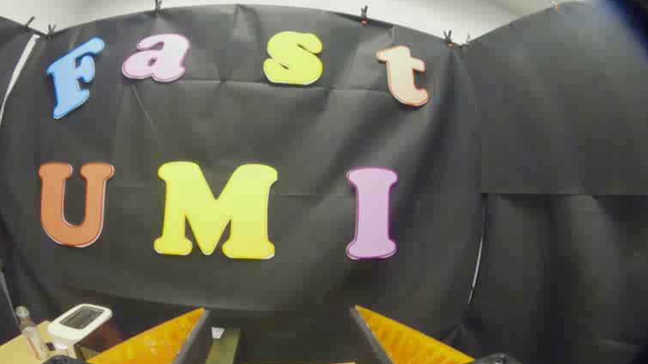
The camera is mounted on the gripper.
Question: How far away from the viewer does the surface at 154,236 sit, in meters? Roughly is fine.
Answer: 0.66

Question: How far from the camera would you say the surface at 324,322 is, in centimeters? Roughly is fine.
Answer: 72

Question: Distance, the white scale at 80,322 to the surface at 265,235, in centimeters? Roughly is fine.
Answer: 61

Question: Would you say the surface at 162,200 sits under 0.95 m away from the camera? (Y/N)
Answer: Y

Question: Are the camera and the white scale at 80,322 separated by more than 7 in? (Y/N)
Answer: Y

